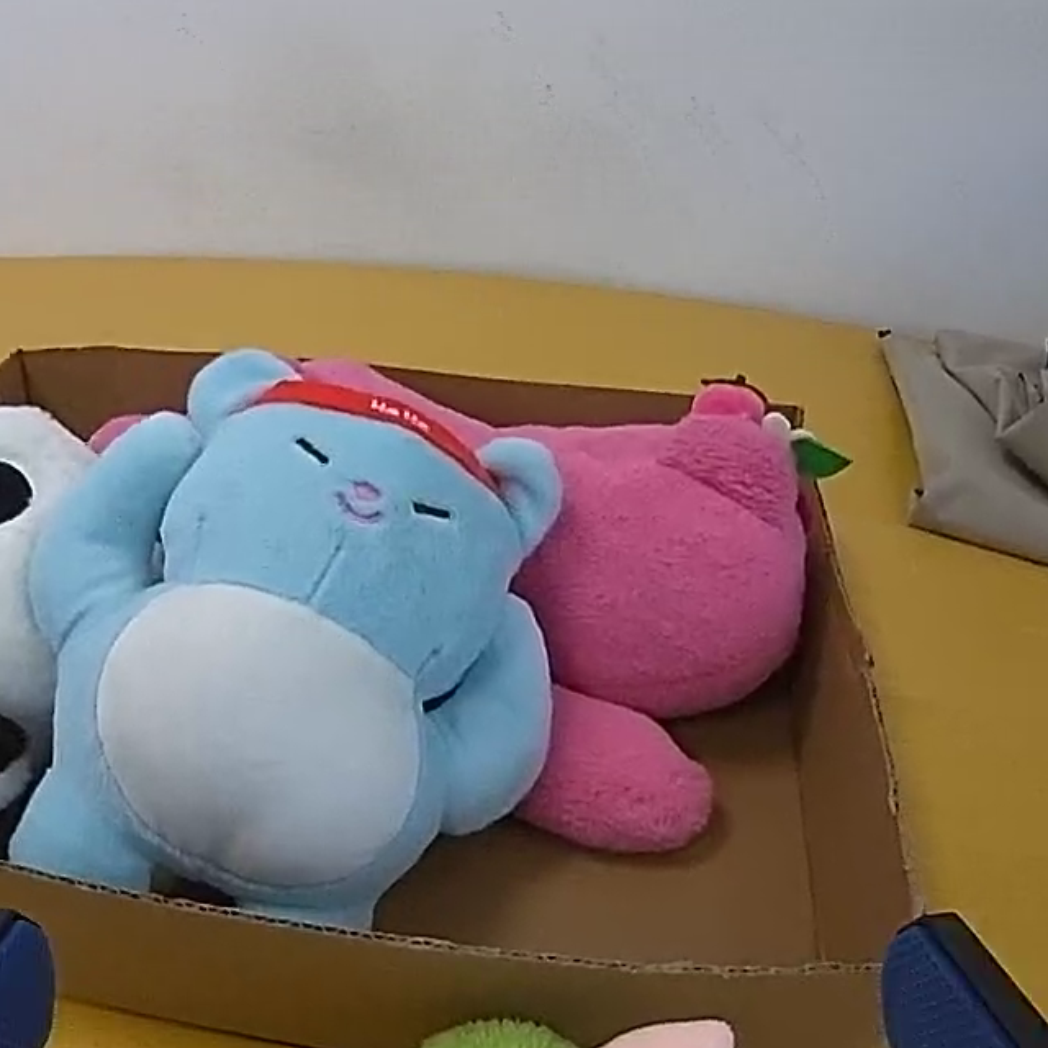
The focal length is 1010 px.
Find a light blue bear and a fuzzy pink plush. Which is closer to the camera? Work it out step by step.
Light blue bear: at (303, 680), depth ≈ 26.6 cm
Fuzzy pink plush: at (667, 583), depth ≈ 35.9 cm
Depths: 26.6 < 35.9
Closer: light blue bear
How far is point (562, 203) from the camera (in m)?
0.86
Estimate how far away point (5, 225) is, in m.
0.94
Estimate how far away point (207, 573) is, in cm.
27.7
